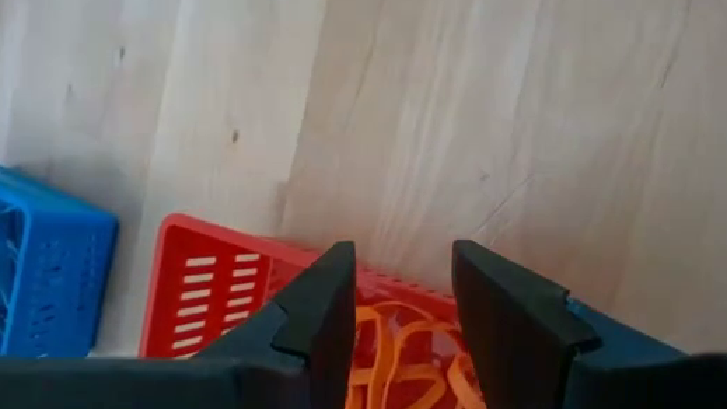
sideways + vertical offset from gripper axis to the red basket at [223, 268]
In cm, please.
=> left by 7.0, down by 4.5
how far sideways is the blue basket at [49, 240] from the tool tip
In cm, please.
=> left by 16.3
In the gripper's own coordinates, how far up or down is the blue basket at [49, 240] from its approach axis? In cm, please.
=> down by 4.4
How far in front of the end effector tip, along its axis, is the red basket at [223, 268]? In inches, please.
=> 3.0
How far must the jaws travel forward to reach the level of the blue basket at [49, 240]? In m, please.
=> 0.102
